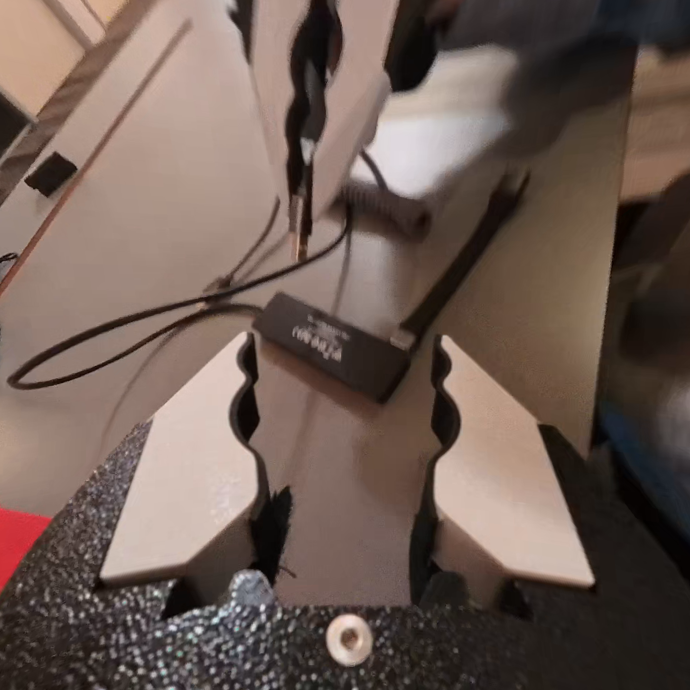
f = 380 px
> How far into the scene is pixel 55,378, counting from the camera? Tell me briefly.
Pixel 55,378 lies at roughly 32.8 centimetres from the camera.
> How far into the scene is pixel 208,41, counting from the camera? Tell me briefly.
Pixel 208,41 lies at roughly 56.9 centimetres from the camera.
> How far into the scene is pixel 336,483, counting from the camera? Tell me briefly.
Pixel 336,483 lies at roughly 19.1 centimetres from the camera.
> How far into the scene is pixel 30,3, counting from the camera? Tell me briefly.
Pixel 30,3 lies at roughly 337.3 centimetres from the camera.
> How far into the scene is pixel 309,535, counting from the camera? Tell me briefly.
Pixel 309,535 lies at roughly 18.3 centimetres from the camera.
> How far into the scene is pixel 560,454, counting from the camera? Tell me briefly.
Pixel 560,454 lies at roughly 8.1 centimetres from the camera.
